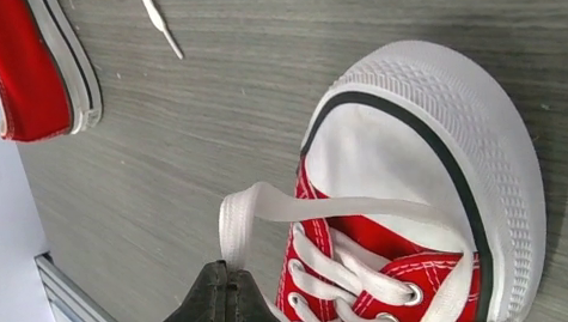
**Could you work out the distance between the spot at (160, 96) and the spot at (310, 137)?
(1) 2.0 inches (2) 3.6 inches (3) 1.1 inches (4) 6.5 inches**
4

**I'd like the distance from the camera to the spot at (492, 74).
(1) 6.9 inches (2) 3.9 inches (3) 2.2 inches (4) 1.2 inches**
1

**Please report the distance between the lens and the spot at (66, 188).
(1) 20.0 inches (2) 10.3 inches**
1

